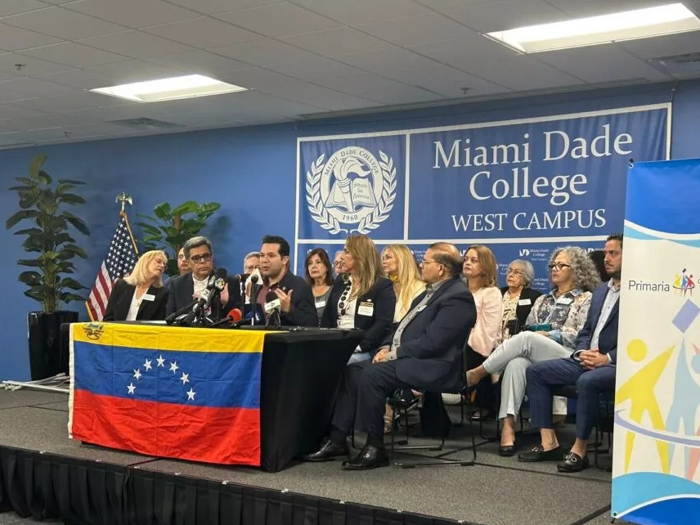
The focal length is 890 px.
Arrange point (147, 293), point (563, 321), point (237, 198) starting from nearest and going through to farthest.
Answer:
1. point (563, 321)
2. point (147, 293)
3. point (237, 198)

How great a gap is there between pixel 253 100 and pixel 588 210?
299 cm

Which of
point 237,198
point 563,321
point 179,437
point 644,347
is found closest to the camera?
point 644,347

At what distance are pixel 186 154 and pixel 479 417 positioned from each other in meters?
5.04

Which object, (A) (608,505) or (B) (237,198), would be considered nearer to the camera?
(A) (608,505)

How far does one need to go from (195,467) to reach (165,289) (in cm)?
224

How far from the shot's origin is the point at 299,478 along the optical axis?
13.9ft

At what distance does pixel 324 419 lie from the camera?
4.73 meters

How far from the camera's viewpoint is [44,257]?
9.36 metres

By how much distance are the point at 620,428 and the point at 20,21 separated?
429cm

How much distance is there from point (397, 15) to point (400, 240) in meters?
3.11

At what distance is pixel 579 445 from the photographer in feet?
14.7

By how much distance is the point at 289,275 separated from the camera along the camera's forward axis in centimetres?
525

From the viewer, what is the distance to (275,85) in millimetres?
7097

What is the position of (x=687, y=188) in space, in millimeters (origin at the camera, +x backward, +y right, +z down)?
(-3302, 1259, -276)

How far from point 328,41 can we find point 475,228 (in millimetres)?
2485

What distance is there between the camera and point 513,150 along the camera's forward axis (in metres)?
7.37

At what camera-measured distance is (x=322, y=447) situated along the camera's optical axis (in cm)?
465

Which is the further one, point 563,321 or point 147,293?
point 147,293

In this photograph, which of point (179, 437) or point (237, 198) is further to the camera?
point (237, 198)

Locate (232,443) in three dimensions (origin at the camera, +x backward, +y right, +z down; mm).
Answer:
(-4376, -579, 894)

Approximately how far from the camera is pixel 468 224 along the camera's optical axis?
7.64 m

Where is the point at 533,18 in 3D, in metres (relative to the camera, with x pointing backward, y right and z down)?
(-5.22, 1.08, -1.44)
